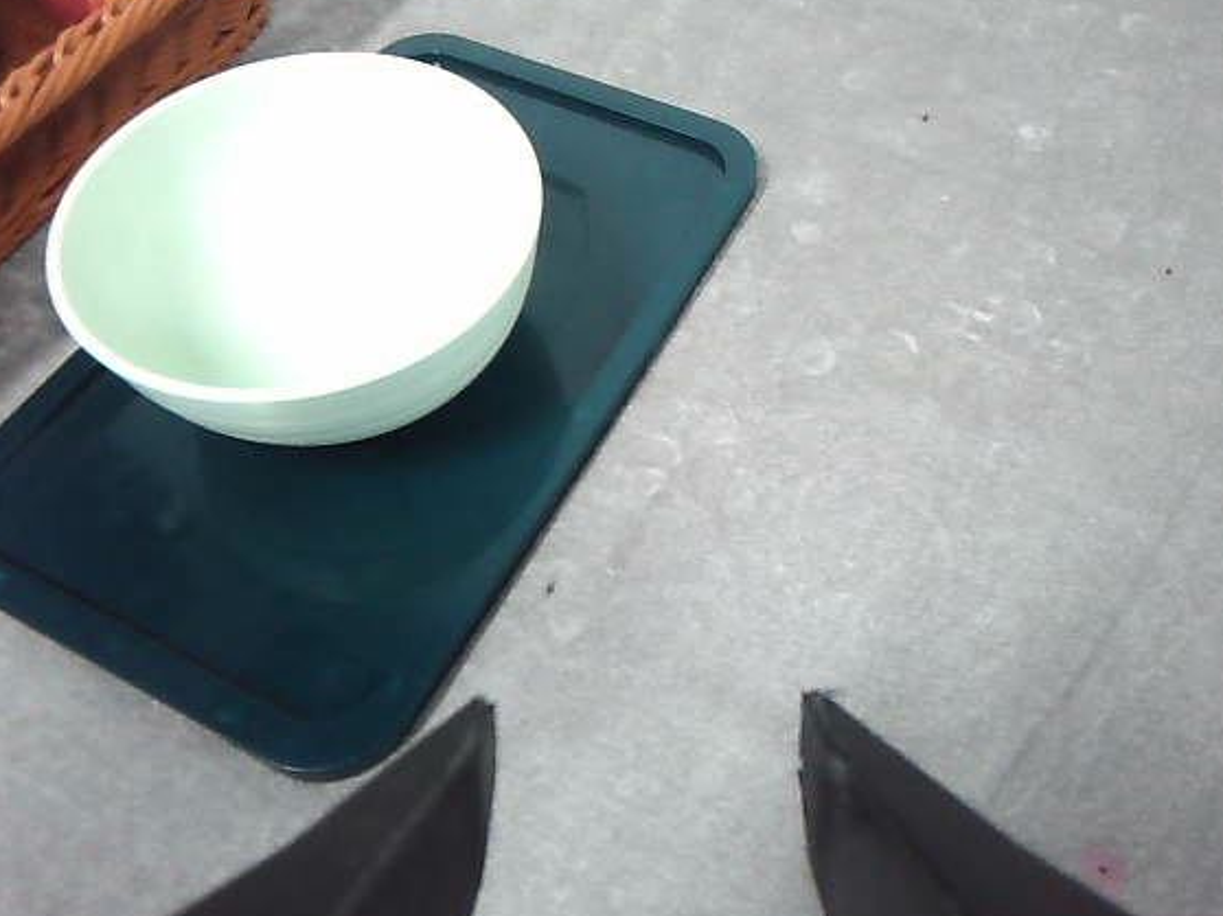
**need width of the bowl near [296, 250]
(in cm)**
12.3

